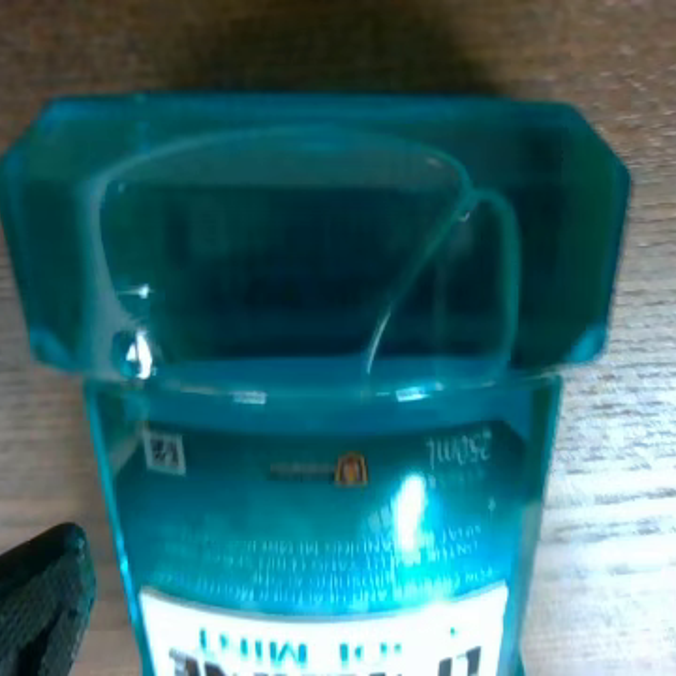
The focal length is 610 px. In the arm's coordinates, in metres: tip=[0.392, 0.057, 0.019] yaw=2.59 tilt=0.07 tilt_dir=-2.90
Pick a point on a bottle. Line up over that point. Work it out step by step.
Bottle: at (316, 357)
Going straight down, the gripper lands at: (383, 559)
Error right in the picture ≈ -0.008 m
Error up in the picture ≈ 0.038 m
Picture right, in the arm's axes = (cos(yaw), sin(yaw)) = (cos(2.59), sin(2.59)) = (-0.852, 0.524)
Picture up, in the arm's axes = (-sin(yaw), cos(yaw)) = (-0.524, -0.852)
Move = error right × picture right + error up × picture up = -0.008 × (-0.852, 0.524) + 0.038 × (-0.524, -0.852) = (-0.013, -0.037) m
Goal = tip + move = (0.392, 0.057) + (-0.013, -0.037) = (0.379, 0.020) m
Distance to move = √((-0.013)² + (-0.037)²) = 0.039 m
Already lined up (within 0.02 m)? 0.039 ≥ 0.02, so no
